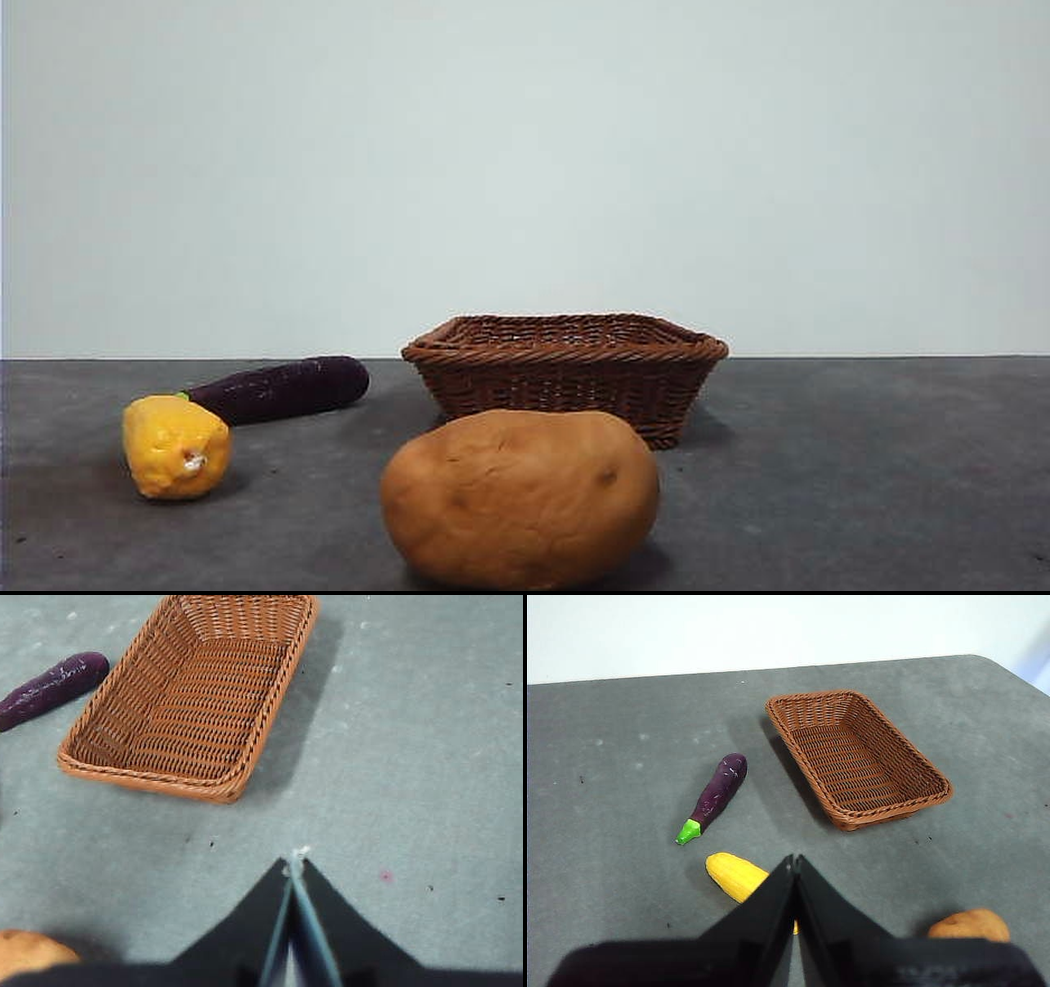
<question>Depth ordering question: the surface at (464,725) in front of the eggplant at (44,690) relative to the camera?
1: Yes 2: No</question>
<answer>1</answer>
<question>Depth ordering question: the surface at (154,865) in front of the basket at (194,688) relative to the camera?
1: Yes 2: No</question>
<answer>1</answer>
<question>Depth ordering question: the surface at (377,674) in front of the surface at (56,913) relative to the camera?
1: Yes 2: No</question>
<answer>2</answer>
